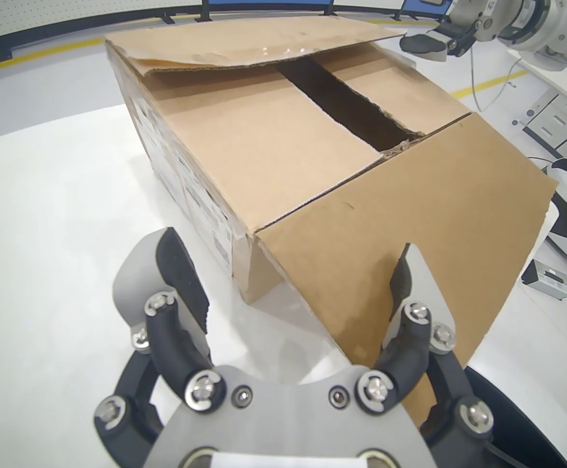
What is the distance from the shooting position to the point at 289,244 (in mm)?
124

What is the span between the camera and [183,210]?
28.6 cm

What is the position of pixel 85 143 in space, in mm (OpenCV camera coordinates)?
(-288, -130, 328)

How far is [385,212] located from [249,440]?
0.419 feet

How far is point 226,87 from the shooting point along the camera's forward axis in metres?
0.180

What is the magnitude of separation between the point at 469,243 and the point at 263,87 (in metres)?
0.191

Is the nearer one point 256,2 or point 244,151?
point 244,151

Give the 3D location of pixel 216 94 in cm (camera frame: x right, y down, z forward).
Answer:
(-5.1, -10.7, 17.4)

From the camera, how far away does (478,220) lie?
15.0cm

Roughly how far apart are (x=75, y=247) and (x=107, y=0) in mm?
2250

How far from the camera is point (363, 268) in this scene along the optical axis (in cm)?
11.9

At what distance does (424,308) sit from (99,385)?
273 millimetres

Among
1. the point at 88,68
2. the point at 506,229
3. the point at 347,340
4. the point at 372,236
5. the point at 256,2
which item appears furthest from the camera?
the point at 256,2

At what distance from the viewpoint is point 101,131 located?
34.3 centimetres

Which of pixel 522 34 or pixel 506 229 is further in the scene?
pixel 522 34

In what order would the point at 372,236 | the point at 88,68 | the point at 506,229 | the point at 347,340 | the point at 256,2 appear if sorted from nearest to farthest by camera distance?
the point at 347,340
the point at 372,236
the point at 506,229
the point at 88,68
the point at 256,2

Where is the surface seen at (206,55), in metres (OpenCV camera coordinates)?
(-0.058, -0.134, 0.170)

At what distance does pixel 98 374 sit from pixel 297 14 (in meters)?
3.212

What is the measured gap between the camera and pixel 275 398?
0.180 ft

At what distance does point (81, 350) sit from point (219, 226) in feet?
0.621

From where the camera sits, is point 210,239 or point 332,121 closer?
point 332,121

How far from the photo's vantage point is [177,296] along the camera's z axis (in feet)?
0.270

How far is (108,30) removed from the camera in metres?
1.582
